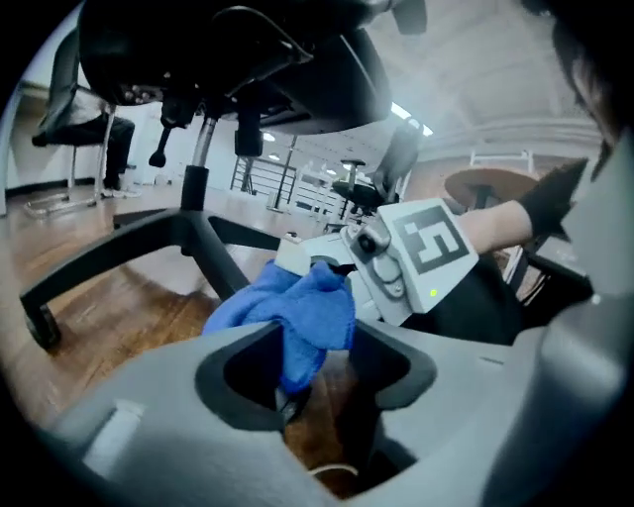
Q: Between the surface at (202, 172) and the surface at (399, 297), what's closest to the camera?
A: The surface at (399, 297)
Q: Between the surface at (275, 214) and the cloth at (293, 307), what's closest to the camera?
A: The cloth at (293, 307)
Q: Between the surface at (228, 313) and the surface at (370, 189), what's closest to the camera?
A: The surface at (228, 313)
